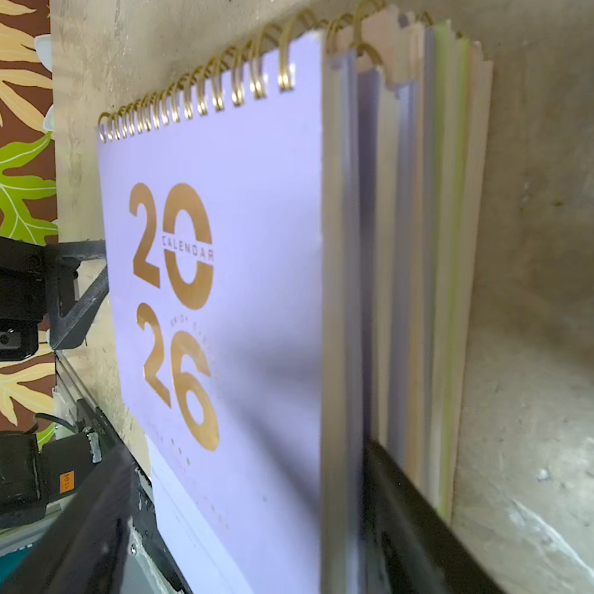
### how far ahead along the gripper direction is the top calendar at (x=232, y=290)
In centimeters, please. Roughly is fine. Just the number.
2

